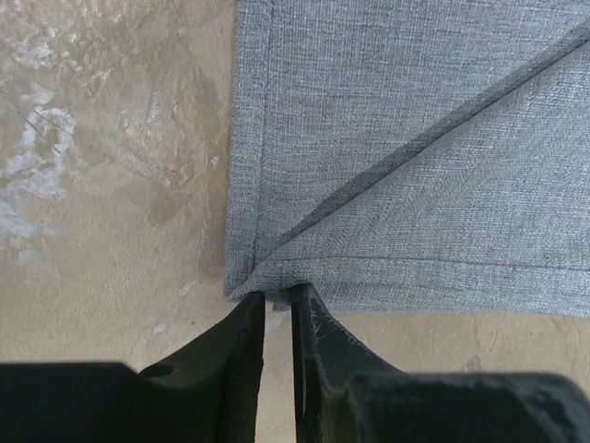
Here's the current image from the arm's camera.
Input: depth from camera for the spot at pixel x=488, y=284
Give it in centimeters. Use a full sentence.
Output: Along the camera's viewing axis, the spot at pixel x=488, y=284 is 15.9 centimeters out.
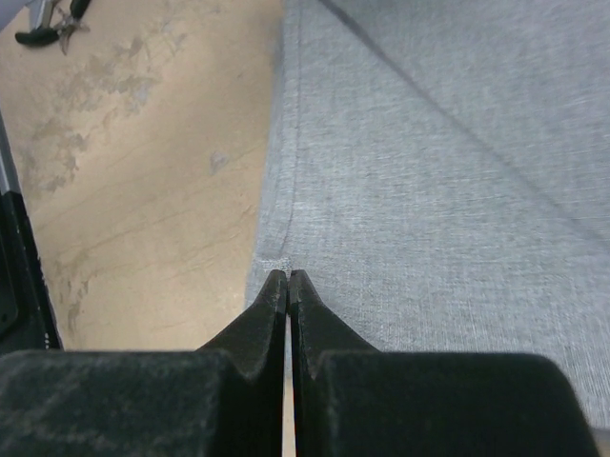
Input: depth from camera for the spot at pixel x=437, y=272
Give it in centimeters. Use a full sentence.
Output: Along the camera's viewing axis, the spot at pixel x=437, y=272 is 21.0 centimeters out.
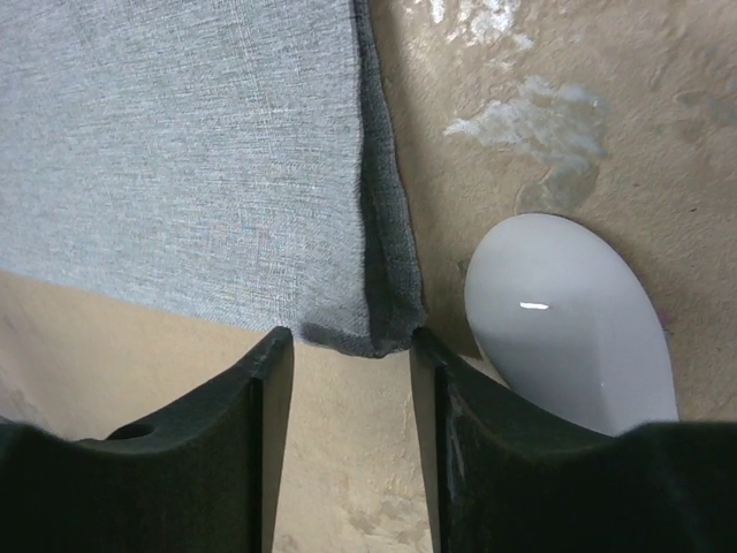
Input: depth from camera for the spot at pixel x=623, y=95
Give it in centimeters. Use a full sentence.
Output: Along the camera's viewing axis, the spot at pixel x=623, y=95 is 9.4 centimeters out.
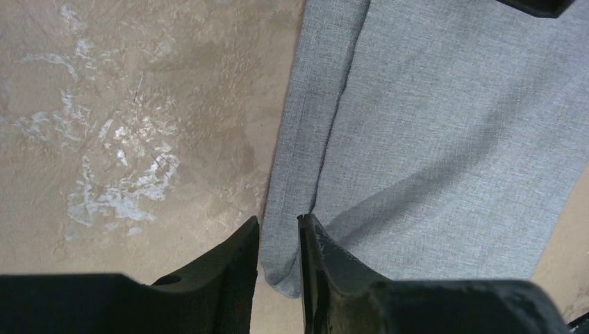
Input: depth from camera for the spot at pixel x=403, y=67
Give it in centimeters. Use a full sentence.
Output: Along the camera's viewing axis, the spot at pixel x=403, y=67 is 18.9 centimeters out.
